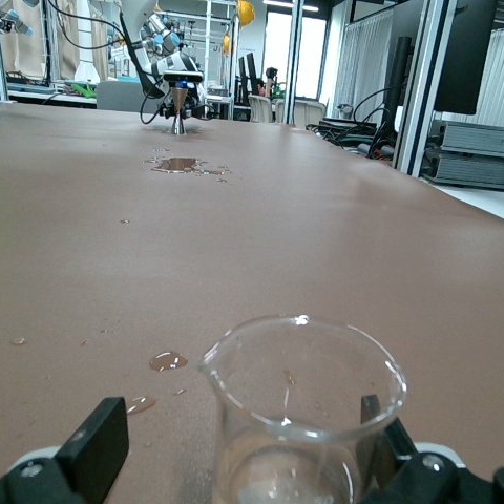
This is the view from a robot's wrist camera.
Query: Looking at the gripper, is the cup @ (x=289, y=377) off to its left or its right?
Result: right
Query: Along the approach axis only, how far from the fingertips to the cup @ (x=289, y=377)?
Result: 2.9 cm
